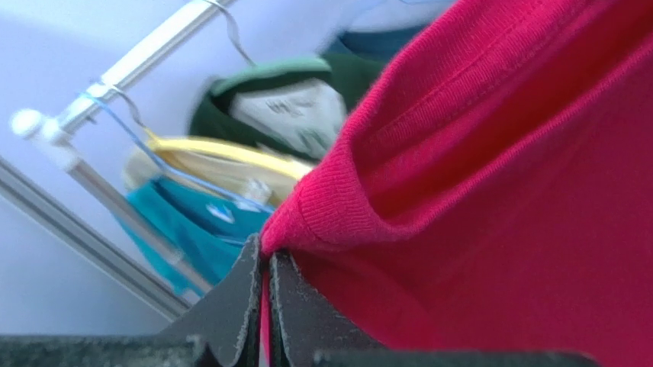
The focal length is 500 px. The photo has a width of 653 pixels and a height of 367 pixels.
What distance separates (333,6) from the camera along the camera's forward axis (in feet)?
2.217

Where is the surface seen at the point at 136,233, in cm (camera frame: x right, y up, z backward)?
(-21.4, -5.7, -53.7)

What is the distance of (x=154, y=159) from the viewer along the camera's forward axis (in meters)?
0.477

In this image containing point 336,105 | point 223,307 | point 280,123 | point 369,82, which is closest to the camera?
point 223,307

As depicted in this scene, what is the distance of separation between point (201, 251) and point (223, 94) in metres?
0.190

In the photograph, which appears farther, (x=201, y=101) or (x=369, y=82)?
(x=201, y=101)

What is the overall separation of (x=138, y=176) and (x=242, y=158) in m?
0.171

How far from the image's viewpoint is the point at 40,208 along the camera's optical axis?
0.661 m

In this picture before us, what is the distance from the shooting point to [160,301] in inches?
32.10

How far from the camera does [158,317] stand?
2.683 ft

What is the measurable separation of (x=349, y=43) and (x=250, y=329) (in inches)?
18.89

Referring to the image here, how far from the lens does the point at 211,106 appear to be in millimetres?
523

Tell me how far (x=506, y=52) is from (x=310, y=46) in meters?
0.572

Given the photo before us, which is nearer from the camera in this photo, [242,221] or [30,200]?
[242,221]

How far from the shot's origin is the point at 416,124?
14.6cm

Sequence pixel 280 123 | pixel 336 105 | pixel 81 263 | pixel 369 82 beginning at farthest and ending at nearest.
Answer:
1. pixel 81 263
2. pixel 280 123
3. pixel 336 105
4. pixel 369 82

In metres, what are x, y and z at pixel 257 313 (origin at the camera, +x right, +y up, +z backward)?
(-0.013, -0.024, -0.092)

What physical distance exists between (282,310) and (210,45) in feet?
1.990

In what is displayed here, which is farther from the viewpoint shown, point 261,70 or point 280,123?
point 280,123

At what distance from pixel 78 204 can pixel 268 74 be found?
42.4 cm

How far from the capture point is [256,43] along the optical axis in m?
0.667

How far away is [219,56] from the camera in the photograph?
2.141 ft

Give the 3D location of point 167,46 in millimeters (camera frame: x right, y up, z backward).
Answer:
(-145, 125, -436)
